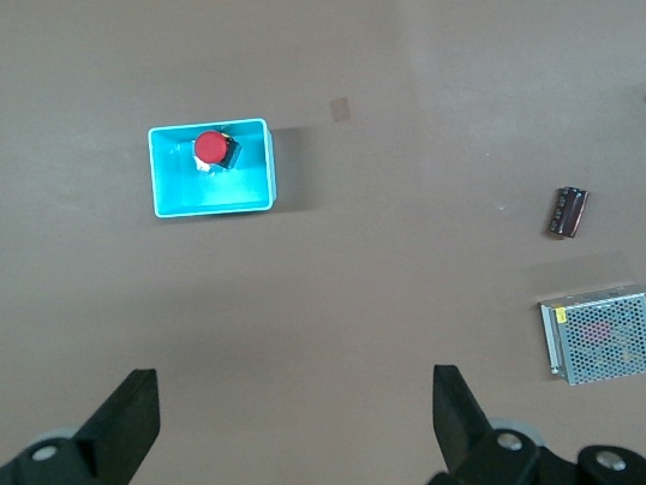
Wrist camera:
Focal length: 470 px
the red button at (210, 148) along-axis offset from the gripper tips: 387 millimeters
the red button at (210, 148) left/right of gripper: left
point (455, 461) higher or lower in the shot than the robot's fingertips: lower
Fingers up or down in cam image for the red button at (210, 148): up
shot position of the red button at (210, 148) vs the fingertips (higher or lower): higher
